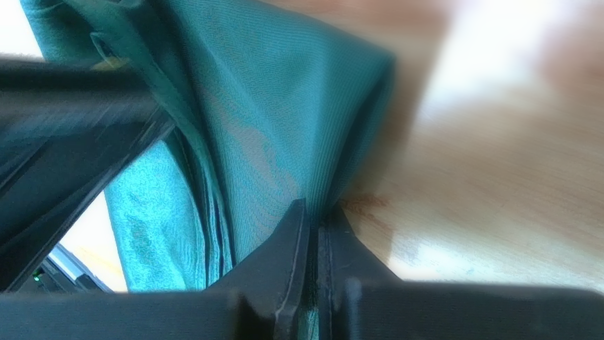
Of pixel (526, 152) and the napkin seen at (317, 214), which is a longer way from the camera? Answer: napkin seen at (317, 214)
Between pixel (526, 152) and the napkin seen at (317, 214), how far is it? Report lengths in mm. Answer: 55
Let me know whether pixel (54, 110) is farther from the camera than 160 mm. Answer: no
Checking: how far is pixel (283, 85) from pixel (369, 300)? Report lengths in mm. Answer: 104
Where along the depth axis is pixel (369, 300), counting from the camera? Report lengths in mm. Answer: 34
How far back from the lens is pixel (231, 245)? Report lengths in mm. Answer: 184
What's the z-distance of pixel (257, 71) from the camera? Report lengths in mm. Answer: 136
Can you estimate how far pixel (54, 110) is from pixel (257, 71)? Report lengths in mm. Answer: 57
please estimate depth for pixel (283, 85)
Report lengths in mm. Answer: 131
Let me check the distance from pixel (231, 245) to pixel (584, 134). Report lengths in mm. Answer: 133
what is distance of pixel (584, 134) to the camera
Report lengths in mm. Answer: 91
